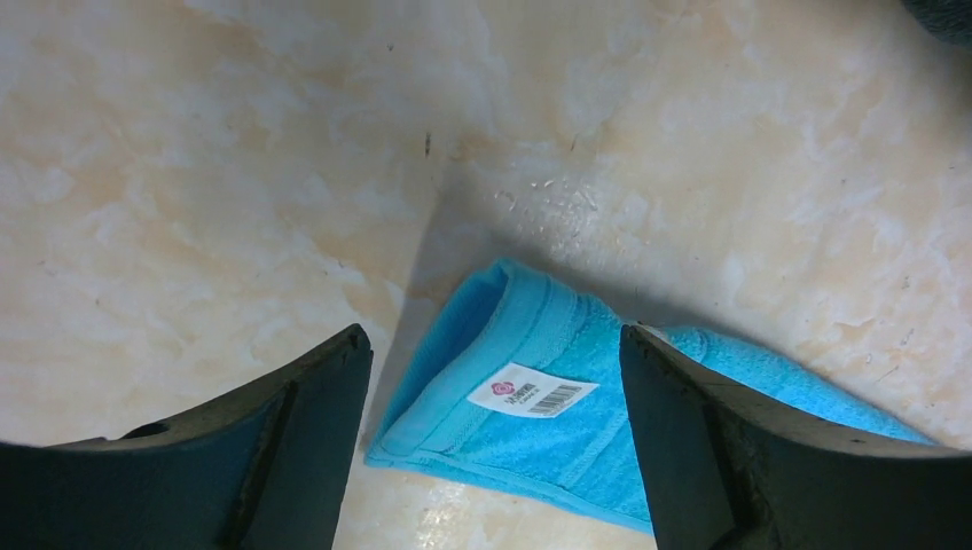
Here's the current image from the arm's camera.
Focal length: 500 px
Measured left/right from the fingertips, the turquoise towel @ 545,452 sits 1.0 inches to the right.
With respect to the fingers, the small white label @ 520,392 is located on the right.
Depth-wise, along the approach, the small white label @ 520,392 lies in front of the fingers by 0.3 inches.
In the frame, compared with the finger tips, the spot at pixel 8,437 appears lower.
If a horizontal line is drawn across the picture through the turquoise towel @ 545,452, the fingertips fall above it.
